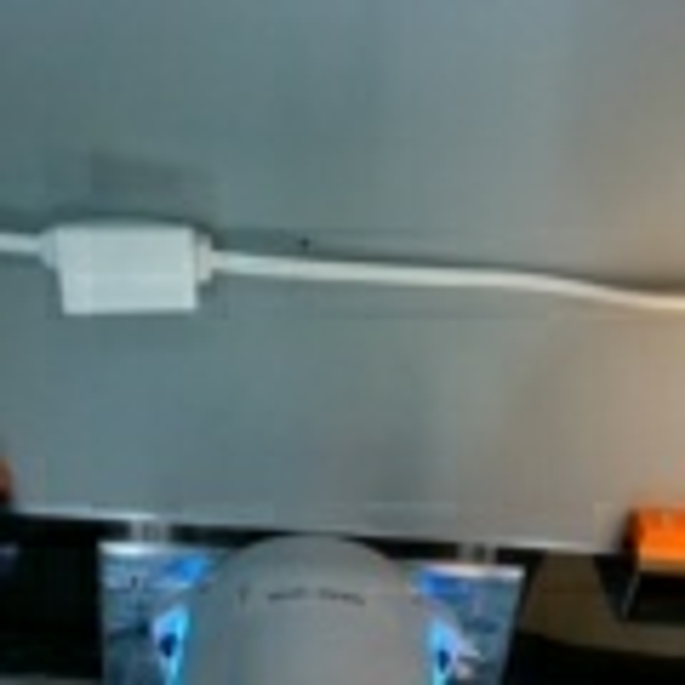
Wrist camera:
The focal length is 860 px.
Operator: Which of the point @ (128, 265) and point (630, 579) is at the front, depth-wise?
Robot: point @ (128, 265)
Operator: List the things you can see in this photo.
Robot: A white cable with a white rectangular block on it, a grey surface, a rounded grey gripper part, bluish panels beside it and orange parts near the edges.
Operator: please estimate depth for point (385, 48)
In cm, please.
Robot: 28.8
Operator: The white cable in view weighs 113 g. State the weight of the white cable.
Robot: The white cable weighs 113 g.
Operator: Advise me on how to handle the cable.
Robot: Grip it gently and avoid pulling hard or bending it sharply, so that it isn't damaged.
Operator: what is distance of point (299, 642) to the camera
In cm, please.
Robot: 44.4
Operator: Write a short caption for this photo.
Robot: White cable stretched across a grey surface
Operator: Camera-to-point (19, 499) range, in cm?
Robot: 36.6
